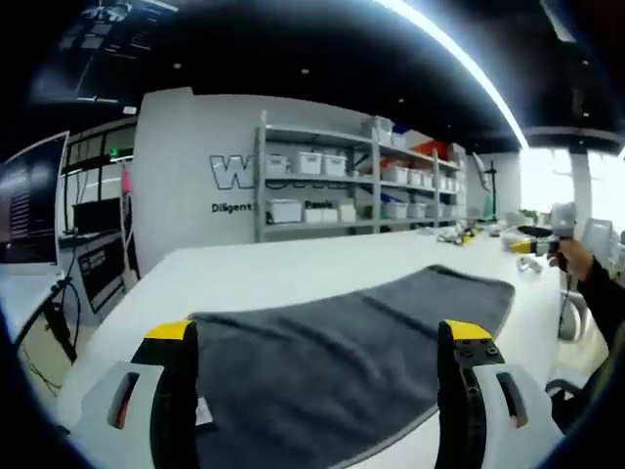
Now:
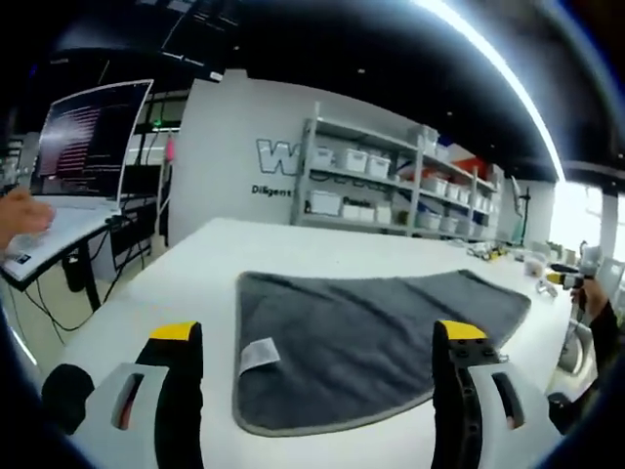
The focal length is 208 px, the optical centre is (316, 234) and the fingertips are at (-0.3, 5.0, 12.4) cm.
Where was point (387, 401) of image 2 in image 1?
[336, 455]
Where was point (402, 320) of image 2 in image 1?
[360, 353]
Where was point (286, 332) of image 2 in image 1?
[228, 386]
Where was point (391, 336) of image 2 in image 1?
[346, 375]
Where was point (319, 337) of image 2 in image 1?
[264, 388]
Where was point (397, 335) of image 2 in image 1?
[354, 373]
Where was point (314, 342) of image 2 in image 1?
[258, 395]
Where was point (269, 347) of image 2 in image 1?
[202, 407]
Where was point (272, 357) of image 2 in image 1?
[206, 418]
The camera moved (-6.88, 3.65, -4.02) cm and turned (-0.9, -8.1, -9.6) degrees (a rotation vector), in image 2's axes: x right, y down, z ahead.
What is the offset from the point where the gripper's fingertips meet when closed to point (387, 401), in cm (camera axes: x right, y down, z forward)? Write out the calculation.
Same point in image 1: (336, 455)
Lens distortion: too large to triangulate
Depth ≈ 14.4 cm
Right of the camera ≈ 6.8 cm
Down from the camera ≈ 16.2 cm
From the fingertips = (right, down, depth) − fingertips = (6.8, 16.2, 14.4) − (-0.3, 5.0, 12.4) = (7.1, 11.2, 2.0) cm
Is that point where the fingertips would close? no
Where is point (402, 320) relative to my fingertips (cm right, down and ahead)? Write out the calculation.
Same point in image 1: (360, 353)
Lens distortion: too large to triangulate
Depth ≈ 30.0 cm
Right of the camera ≈ 14.2 cm
Down from the camera ≈ 14.3 cm
From the fingertips = (right, down, depth) − fingertips = (14.2, 14.3, 30.0) − (-0.3, 5.0, 12.4) = (14.5, 9.3, 17.6) cm
Is that point where the fingertips would close? no
